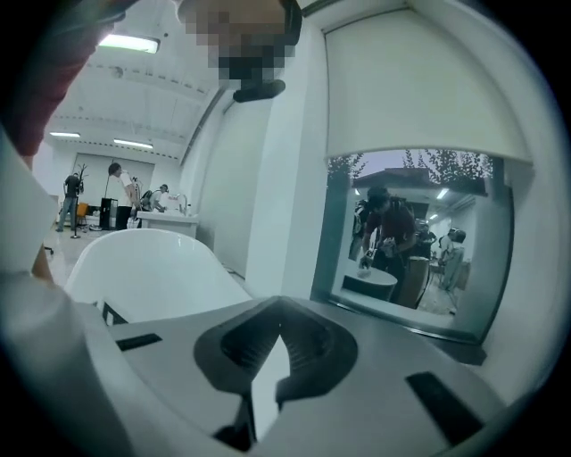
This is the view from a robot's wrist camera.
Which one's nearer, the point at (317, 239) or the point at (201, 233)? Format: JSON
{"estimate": "point at (317, 239)"}
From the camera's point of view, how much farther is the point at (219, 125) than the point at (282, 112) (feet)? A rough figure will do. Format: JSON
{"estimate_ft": 4}
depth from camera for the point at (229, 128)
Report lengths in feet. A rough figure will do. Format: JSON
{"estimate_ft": 4}
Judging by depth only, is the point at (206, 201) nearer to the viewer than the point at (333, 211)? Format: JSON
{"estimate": false}
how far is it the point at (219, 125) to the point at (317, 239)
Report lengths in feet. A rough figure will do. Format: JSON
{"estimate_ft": 7}
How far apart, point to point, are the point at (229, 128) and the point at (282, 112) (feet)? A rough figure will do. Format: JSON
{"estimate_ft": 4}
